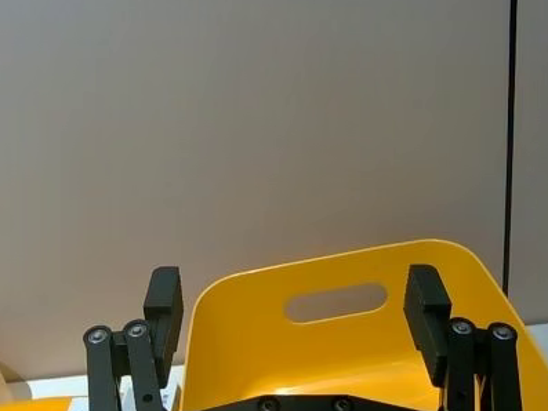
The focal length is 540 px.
How far is the point at (133, 304) from where the picture was taken? Answer: 464 millimetres.
Tell me the distance from the viewpoint to the point at (300, 79). Answer: 347 millimetres.
Next: the point at (36, 42) or the point at (326, 185), which is closer to the camera? Answer: The point at (36, 42).
Quick one: depth of the point at (395, 57)? Answer: 337 millimetres.
Identify the one closer to the camera: the point at (472, 97) or the point at (392, 219). Answer: The point at (472, 97).
